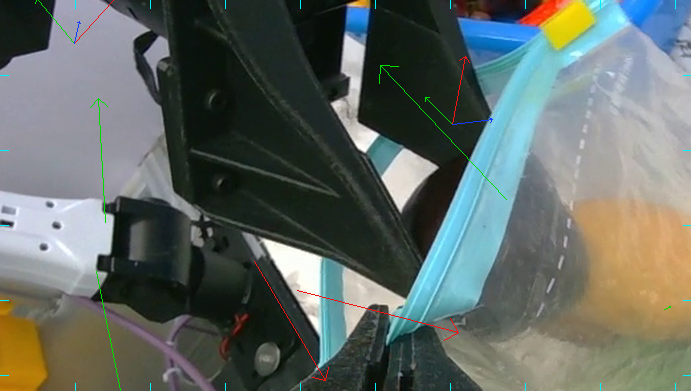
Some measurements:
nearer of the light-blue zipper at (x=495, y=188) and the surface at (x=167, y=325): the light-blue zipper at (x=495, y=188)
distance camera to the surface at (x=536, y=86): 0.152 meters
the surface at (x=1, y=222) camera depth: 0.426 meters
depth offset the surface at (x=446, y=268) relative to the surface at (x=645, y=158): -0.035 meters
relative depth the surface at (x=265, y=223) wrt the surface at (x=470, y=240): 0.066 meters
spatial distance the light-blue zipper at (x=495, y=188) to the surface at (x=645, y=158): 0.059 meters
